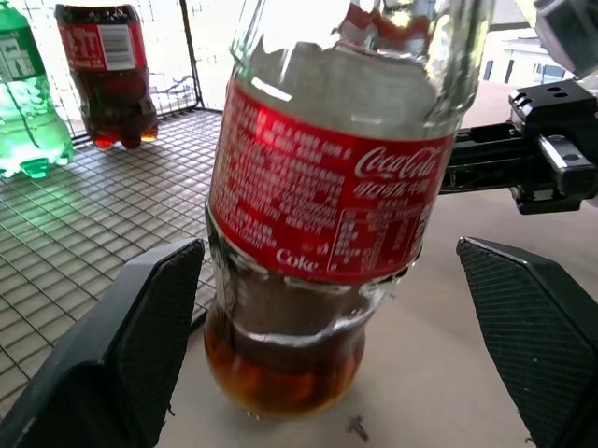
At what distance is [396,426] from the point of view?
0.414 ft

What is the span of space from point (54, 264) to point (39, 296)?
25 mm

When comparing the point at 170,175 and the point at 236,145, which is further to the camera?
the point at 170,175

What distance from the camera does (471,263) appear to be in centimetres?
10.1

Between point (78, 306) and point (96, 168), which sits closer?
point (78, 306)

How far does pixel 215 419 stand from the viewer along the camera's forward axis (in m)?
0.125

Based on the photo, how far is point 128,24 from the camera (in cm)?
28.6

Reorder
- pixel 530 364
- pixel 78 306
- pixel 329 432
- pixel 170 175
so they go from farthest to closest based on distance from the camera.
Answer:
1. pixel 170 175
2. pixel 78 306
3. pixel 329 432
4. pixel 530 364

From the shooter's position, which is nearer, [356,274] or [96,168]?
[356,274]

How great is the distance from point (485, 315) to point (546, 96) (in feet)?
0.439

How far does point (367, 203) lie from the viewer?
0.081 meters

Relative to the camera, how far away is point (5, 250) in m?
0.206

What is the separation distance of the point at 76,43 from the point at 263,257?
29.0 cm

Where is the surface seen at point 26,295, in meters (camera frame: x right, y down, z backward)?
(-0.133, 0.034, -0.176)

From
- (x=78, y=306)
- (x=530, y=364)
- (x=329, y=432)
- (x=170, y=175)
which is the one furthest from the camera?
(x=170, y=175)

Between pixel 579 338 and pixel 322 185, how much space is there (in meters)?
0.052

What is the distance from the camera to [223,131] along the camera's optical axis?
0.295ft

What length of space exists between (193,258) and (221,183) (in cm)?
2.2

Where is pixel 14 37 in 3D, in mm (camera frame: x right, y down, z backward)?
(-190, -124, -241)

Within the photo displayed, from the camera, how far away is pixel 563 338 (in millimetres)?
63

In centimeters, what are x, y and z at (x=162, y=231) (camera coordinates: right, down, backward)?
(-8.6, 0.4, -22.6)

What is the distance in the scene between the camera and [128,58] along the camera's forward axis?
0.294m

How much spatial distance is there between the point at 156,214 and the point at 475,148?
0.192 meters
